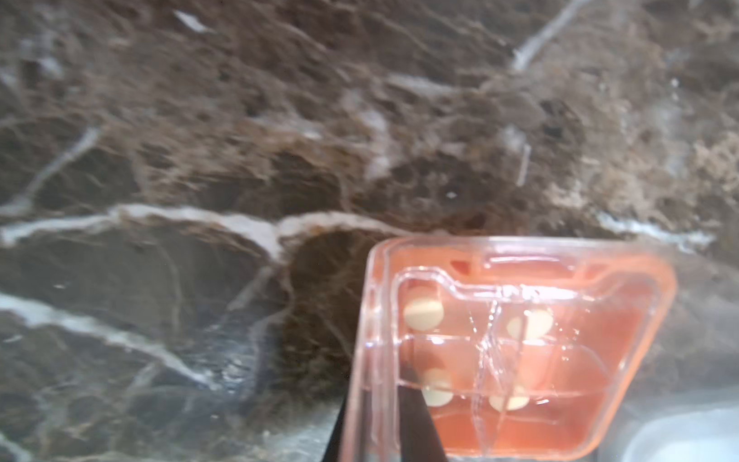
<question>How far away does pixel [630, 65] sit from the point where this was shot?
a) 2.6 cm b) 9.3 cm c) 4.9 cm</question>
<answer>b</answer>
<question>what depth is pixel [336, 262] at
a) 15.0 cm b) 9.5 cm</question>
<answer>b</answer>
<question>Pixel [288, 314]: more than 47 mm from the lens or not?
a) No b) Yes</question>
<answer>b</answer>
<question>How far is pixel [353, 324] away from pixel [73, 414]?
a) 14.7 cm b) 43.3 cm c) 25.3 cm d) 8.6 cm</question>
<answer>d</answer>
